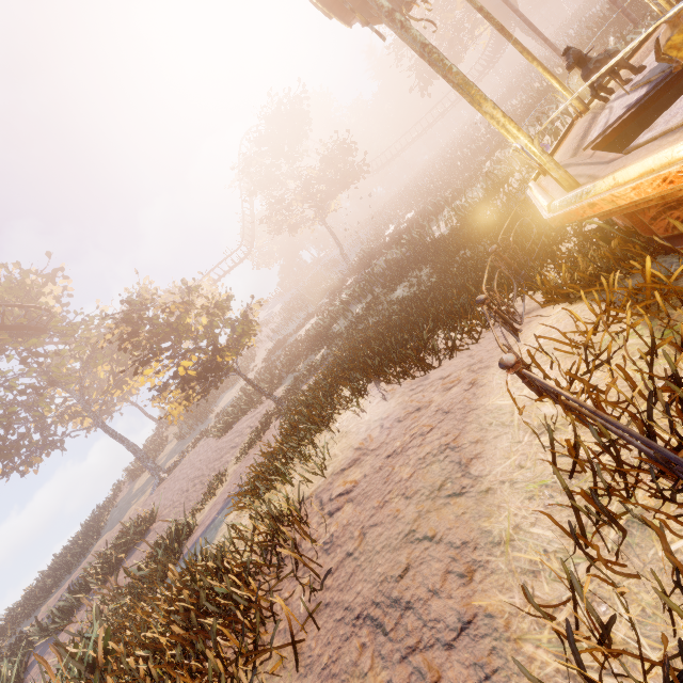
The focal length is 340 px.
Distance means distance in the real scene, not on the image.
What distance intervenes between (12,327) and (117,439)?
10288mm

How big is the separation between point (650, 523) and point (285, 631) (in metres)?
2.72

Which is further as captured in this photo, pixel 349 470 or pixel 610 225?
pixel 610 225

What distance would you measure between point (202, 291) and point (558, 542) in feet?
47.5

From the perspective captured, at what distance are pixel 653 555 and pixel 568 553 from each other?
0.37 metres

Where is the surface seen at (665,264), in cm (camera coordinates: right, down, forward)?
(314, -75, 331)

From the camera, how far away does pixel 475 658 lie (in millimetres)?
1692

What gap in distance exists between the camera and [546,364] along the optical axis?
330 cm

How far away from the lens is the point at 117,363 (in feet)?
86.3

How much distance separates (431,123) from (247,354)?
41.1 m

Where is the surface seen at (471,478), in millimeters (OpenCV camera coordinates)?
(1006, 1064, 2648)

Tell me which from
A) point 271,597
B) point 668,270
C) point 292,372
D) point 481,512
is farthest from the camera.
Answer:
point 292,372

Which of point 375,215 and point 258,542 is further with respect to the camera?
point 375,215

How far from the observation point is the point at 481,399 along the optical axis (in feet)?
11.4

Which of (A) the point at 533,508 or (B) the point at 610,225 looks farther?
(B) the point at 610,225

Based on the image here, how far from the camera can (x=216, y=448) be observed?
1875 centimetres

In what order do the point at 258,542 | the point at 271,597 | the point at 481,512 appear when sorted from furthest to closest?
the point at 258,542 > the point at 271,597 > the point at 481,512

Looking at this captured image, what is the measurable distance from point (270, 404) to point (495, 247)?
14.1m

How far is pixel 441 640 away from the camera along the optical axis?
6.00ft

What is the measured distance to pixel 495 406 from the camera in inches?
127

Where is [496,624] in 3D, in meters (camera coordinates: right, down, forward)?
(0.80, 1.46, 1.77)

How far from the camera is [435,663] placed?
69.4 inches

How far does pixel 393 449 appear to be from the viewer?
154 inches
